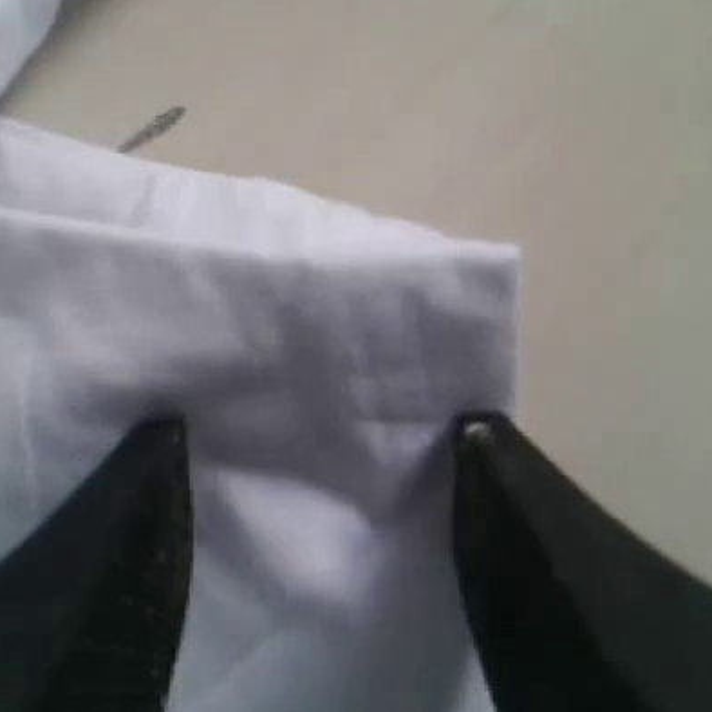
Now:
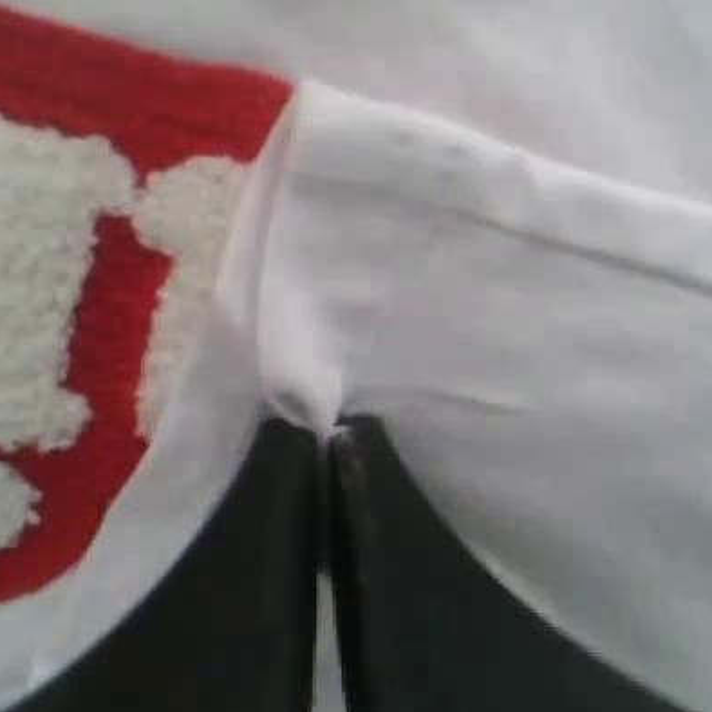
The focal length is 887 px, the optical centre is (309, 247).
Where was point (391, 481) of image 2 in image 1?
on the gripper
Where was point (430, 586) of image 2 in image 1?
on the gripper
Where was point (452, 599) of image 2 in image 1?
on the gripper
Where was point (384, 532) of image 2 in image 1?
on the gripper
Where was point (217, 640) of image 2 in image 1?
on the gripper
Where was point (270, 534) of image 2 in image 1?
on the gripper
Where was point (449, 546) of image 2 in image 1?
on the gripper
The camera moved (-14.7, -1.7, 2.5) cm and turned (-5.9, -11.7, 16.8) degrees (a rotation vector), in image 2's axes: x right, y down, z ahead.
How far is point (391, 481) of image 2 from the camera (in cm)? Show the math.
In image 1: it moves with the camera, so can't triangulate
Depth ≈ 9.7 cm
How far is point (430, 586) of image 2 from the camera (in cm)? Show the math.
In image 1: it moves with the camera, so can't triangulate
Depth ≈ 7.6 cm
